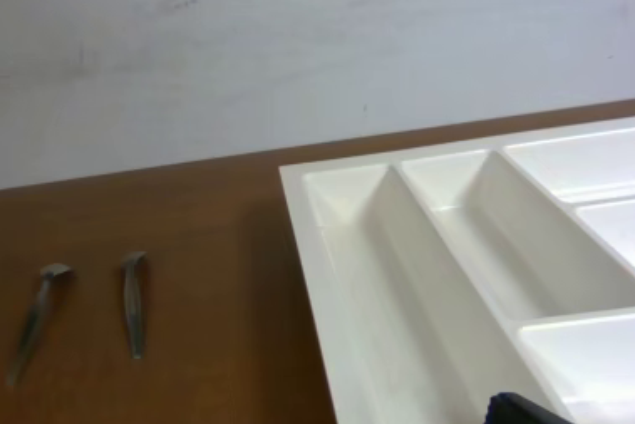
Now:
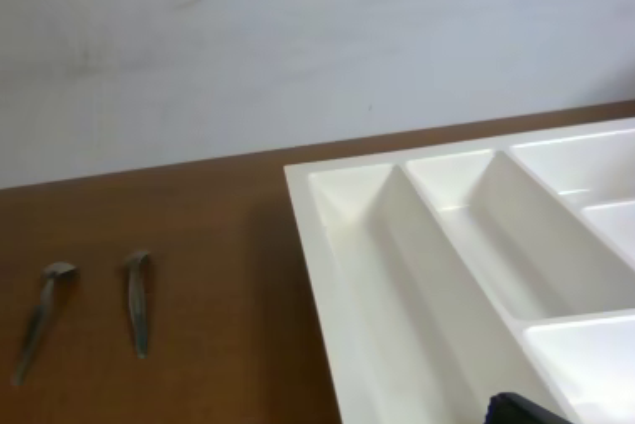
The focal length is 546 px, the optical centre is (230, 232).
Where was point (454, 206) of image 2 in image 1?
[449, 206]
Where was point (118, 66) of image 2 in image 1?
[113, 67]
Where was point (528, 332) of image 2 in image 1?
[522, 332]
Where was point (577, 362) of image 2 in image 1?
[571, 361]
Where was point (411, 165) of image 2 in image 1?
[405, 165]
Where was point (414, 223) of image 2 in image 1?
[409, 223]
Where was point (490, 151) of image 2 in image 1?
[484, 151]
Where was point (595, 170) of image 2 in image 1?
[589, 169]
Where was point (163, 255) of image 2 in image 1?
[159, 256]
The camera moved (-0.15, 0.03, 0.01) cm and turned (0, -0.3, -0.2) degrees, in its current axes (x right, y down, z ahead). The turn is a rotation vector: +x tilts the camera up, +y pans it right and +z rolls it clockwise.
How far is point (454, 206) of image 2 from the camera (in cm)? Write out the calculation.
Match in image 1: (449, 206)
Lens distortion: small
Without the rotation = (449, 206) rotated by (0, 0.3, 0.2) degrees = (452, 207)
Shift in x = 452 − 454 = -2 px, too small to triangulate
Depth ≈ 46.1 cm
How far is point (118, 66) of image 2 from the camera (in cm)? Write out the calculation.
Match in image 1: (113, 67)
Lens distortion: small
Without the rotation = (113, 67) rotated by (0, 0.3, 0.2) degrees = (117, 67)
Shift in x = 117 − 118 = -1 px, too small to triangulate
Depth ≈ 58.3 cm
